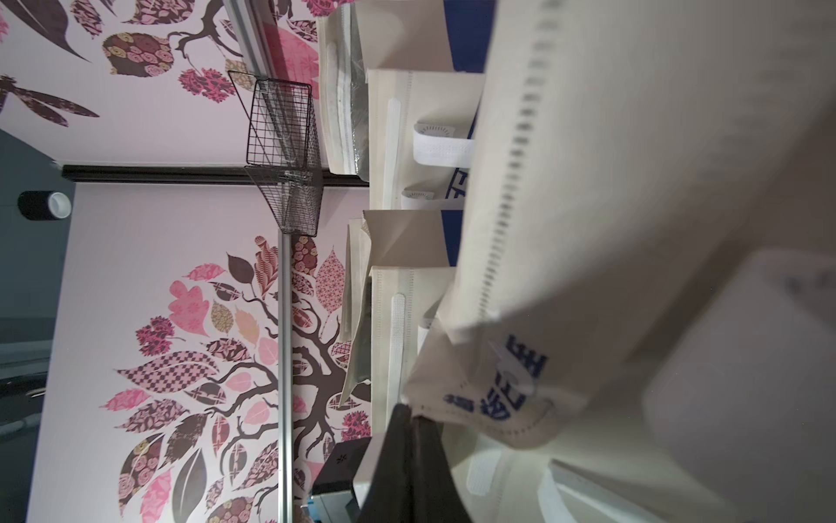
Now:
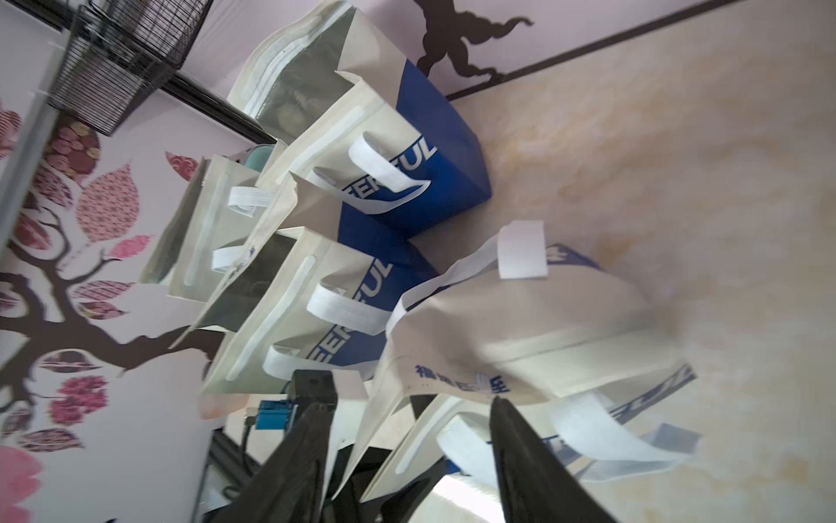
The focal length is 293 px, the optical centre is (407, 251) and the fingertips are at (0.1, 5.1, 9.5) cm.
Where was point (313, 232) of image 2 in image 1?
[384, 268]
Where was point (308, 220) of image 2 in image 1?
[399, 254]
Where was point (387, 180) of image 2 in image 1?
[468, 159]
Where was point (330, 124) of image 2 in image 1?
[382, 138]
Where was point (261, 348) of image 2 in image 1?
[397, 401]
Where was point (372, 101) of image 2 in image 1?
[397, 82]
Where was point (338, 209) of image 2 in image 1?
[438, 223]
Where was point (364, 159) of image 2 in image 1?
[428, 154]
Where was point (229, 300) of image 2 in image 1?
[364, 355]
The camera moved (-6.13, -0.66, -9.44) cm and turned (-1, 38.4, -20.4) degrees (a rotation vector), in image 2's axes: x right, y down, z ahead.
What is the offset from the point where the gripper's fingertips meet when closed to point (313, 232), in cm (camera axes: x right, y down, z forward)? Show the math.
In image 1: (384, 268)
Lens distortion: small
With the camera's turn undone = (384, 268) rotated by (1, -38.4, 20.4) degrees = (135, 211)
Disparity in x = 135 - 313 = -178 px
Pixels from centre = 135 - 407 = -272 px
Depth = (focal length * move right - pixels from centre * move ahead) / disparity = (293 * (-6.13) - (-272) * (-9.44)) / (-178) = (-1796.09 - 2567.68) / (-178) = -4363.77 / (-178) = 24.5 cm
Right of the camera ~ -7.9 cm
Down from the camera ~ -1.4 cm
Offset = (right, down, depth) - fingertips = (-7.9, -1.4, 24.5) - (0.1, 5.1, 9.5) = (-8.0, -6.5, 15.0) cm
Between the fingers? no
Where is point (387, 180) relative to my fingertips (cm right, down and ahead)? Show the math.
In image 1: (468, 159)
Lens distortion: small
With the camera's turn undone = (468, 159) rotated by (1, -38.4, 20.4) degrees = (298, 140)
Disparity in x = 298 - 387 = -89 px
Pixels from centre = 298 - 407 = -109 px
Depth = (focal length * move right - pixels from centre * move ahead) / disparity = (293 * (-6.13) - (-109) * (-9.44)) / (-89) = (-1796.09 - 1028.96) / (-89) = -2825.05 / (-89) = 31.7 cm
Right of the camera ~ -2.2 cm
Down from the camera ~ -7.2 cm
Offset = (right, down, depth) - fingertips = (-2.2, -7.2, 31.7) - (0.1, 5.1, 9.5) = (-2.3, -12.3, 22.2) cm
Between the fingers? no
